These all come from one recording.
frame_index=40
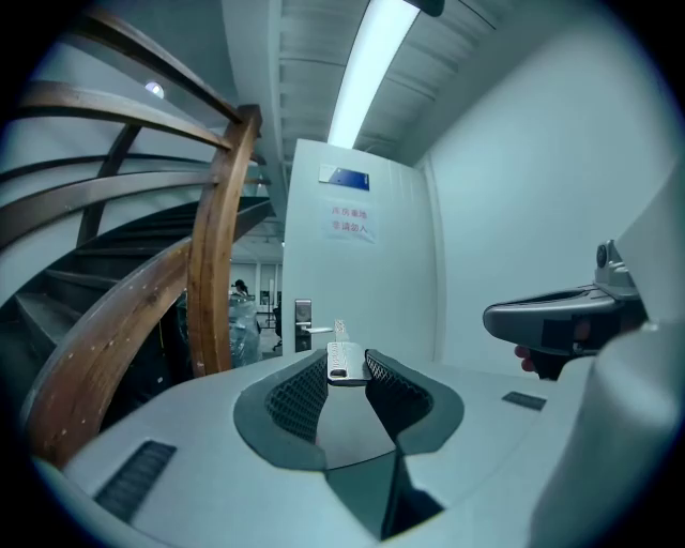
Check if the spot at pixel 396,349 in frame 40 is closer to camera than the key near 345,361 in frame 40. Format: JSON {"result": false}
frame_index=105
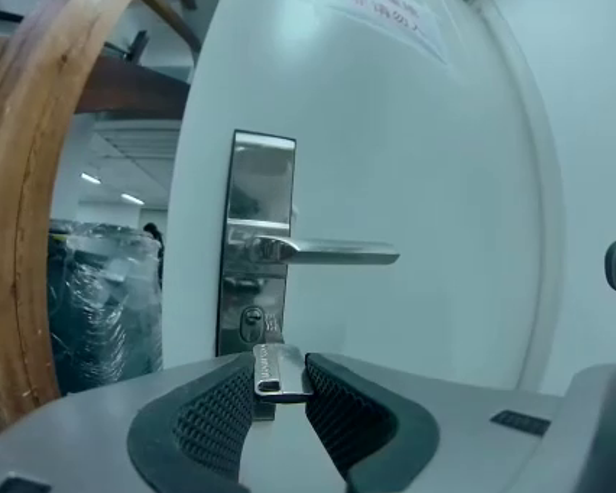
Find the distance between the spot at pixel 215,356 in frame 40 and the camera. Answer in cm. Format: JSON {"result_cm": 54.7}
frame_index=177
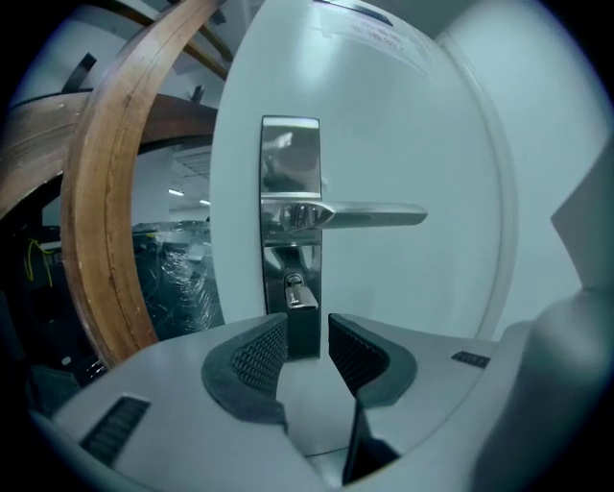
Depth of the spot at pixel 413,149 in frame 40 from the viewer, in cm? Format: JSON {"result_cm": 104.6}
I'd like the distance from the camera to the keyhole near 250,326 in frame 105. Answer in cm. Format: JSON {"result_cm": 20.2}
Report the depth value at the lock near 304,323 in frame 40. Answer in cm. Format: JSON {"result_cm": 65.8}
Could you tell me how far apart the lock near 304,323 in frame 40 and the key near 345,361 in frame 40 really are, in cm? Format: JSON {"result_cm": 60.9}
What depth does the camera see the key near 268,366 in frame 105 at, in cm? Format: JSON {"result_cm": 10.4}
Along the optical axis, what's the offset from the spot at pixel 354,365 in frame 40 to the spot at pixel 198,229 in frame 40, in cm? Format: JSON {"result_cm": 47.0}
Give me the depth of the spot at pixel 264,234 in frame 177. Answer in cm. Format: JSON {"result_cm": 12.6}
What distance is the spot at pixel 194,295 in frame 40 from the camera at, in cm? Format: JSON {"result_cm": 54.3}
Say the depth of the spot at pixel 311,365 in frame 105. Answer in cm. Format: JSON {"result_cm": 10.2}
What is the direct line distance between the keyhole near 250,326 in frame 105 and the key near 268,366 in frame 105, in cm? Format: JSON {"result_cm": 10.6}
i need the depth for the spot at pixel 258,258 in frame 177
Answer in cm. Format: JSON {"result_cm": 13.1}
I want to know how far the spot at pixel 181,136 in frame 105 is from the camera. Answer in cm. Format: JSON {"result_cm": 18.7}
